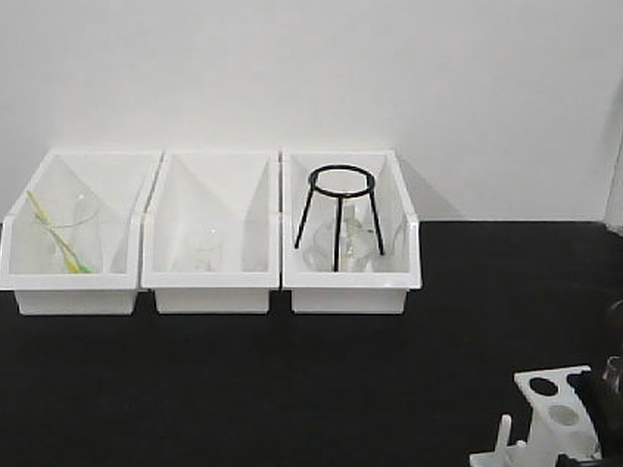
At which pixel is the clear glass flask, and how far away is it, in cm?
(358, 252), 92.0 cm
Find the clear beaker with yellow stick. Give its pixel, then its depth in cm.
(74, 233), 99.0 cm
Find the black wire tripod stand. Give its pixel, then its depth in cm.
(367, 192), 98.8 cm
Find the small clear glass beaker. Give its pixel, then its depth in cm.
(203, 242), 97.0 cm
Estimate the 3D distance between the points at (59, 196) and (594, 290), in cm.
70.3
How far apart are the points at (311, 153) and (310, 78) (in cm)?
10.4
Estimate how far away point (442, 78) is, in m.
0.945
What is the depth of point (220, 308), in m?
0.838
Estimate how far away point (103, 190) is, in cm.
99.5
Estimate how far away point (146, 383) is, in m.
0.748
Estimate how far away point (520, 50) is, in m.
0.939
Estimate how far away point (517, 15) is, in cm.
92.2
